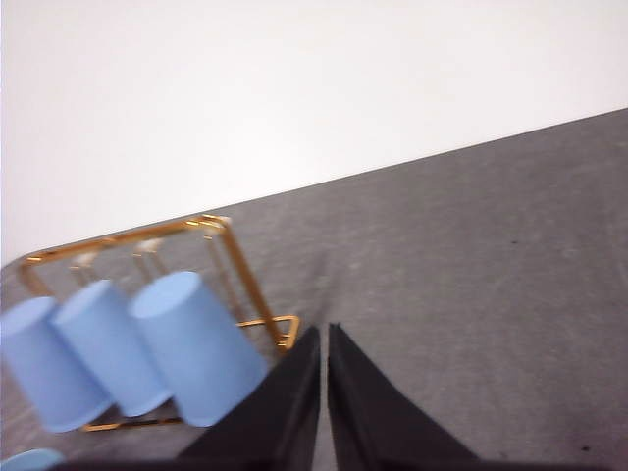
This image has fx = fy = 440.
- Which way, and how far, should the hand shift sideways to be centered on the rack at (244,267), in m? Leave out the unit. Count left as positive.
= 0.071
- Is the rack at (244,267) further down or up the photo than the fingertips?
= up
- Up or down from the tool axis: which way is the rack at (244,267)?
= down
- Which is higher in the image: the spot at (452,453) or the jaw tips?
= the jaw tips
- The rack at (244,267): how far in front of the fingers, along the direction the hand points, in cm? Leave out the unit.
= 26.2
